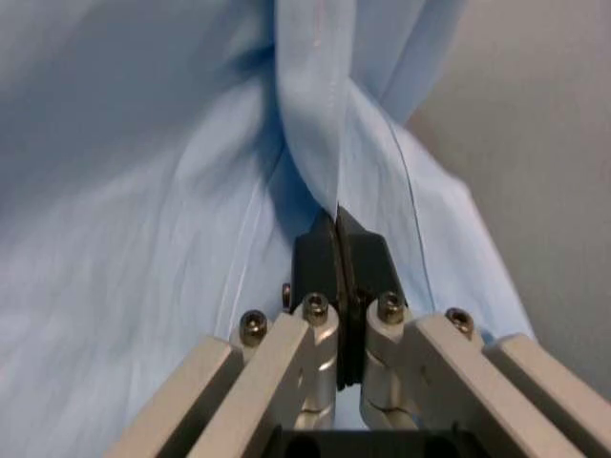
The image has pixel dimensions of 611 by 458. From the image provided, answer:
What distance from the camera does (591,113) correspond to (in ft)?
1.160

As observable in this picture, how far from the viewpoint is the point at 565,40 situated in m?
0.367

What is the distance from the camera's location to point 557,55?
364mm

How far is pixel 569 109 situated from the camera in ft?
1.157
